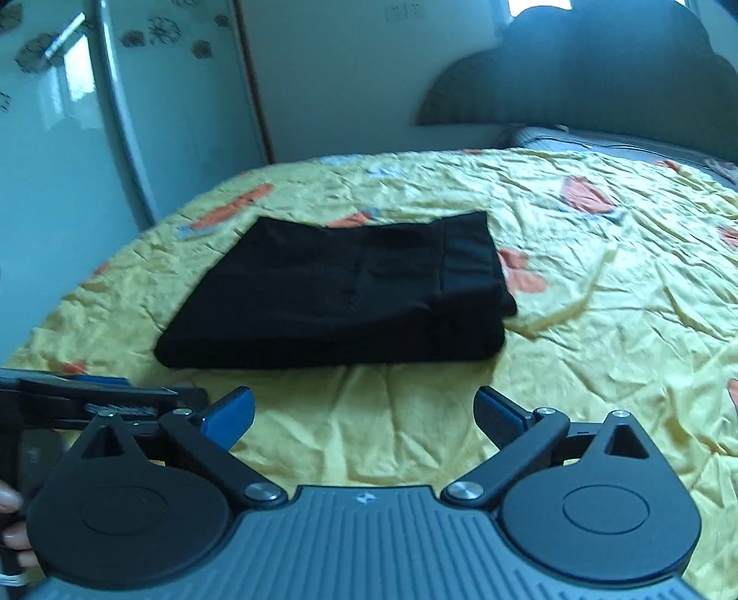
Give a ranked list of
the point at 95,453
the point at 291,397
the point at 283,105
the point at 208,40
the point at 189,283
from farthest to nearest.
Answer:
the point at 283,105, the point at 208,40, the point at 189,283, the point at 291,397, the point at 95,453

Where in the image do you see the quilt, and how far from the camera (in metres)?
(600, 300), 0.243 metres

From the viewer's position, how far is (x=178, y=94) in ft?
3.057

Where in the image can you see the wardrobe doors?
[69,139]

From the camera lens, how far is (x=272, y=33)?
1.136m

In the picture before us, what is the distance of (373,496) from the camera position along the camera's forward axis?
0.187ft

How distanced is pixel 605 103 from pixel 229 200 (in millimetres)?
1460

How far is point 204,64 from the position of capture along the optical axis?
100.6 centimetres

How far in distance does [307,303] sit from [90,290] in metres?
0.462

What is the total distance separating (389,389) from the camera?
20.2 cm

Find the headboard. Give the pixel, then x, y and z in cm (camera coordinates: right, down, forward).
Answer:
(600,79), at (94.3, -95.9, 92.0)

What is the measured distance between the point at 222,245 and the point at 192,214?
0.248 m

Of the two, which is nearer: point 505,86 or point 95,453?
point 95,453

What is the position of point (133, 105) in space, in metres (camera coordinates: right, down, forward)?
(-0.764, -0.671, 0.759)

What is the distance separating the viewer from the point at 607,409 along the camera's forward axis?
0.155m

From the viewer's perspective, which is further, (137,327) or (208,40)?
(208,40)

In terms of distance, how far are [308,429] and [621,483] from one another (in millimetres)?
165

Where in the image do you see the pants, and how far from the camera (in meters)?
[342, 296], 0.234 meters

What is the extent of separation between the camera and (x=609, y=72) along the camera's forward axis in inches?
34.81

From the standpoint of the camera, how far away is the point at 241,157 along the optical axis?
52.76 inches

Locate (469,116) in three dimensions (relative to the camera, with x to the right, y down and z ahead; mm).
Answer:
(409, -810, 1207)
